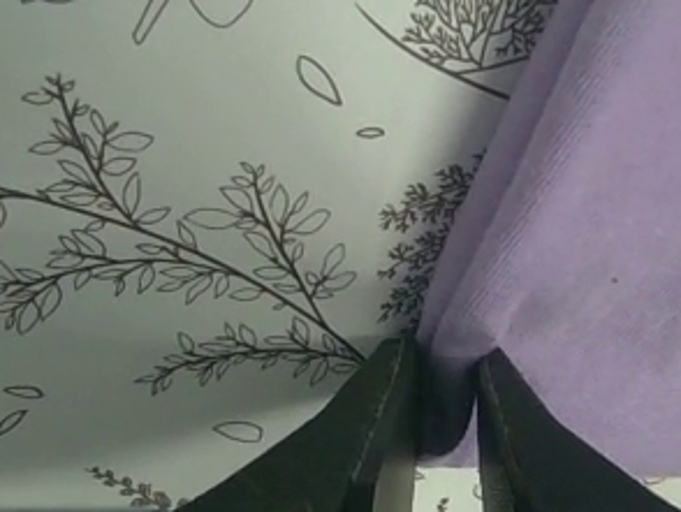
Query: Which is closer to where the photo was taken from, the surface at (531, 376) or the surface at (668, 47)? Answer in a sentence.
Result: Depth-wise, of the surface at (531, 376) and the surface at (668, 47), the nearer is the surface at (668, 47).
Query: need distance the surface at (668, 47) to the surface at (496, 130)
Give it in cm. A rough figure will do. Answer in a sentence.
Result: The straight-line distance between the surface at (668, 47) and the surface at (496, 130) is 3cm.
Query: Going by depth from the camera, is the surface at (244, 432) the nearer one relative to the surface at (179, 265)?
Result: no
